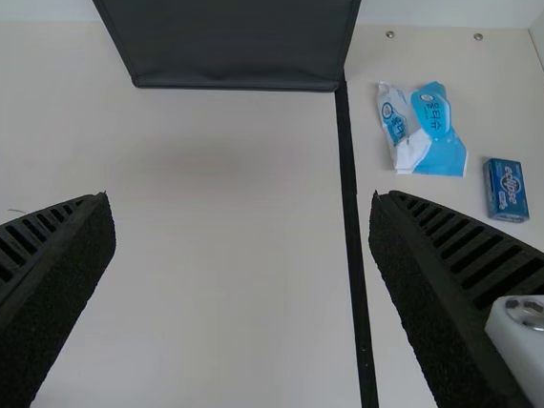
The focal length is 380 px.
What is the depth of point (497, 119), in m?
0.524
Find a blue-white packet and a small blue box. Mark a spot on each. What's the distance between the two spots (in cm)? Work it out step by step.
Blue-white packet: at (424, 132), depth: about 44.0 cm
Small blue box: at (507, 189), depth: about 45.6 cm
Difference across the image: about 12.9 cm
Depth difference = 45.6 - 44.0 = 1.6 cm
Total distance = sqrt(difference across the image^2 + depth difference^2) = sqrt(12.9^2 + 1.6^2) = 13.0 cm
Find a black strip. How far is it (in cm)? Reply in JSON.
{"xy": [350, 216], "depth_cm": 45.7}
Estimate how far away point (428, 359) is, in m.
0.077
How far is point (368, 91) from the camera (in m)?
0.539
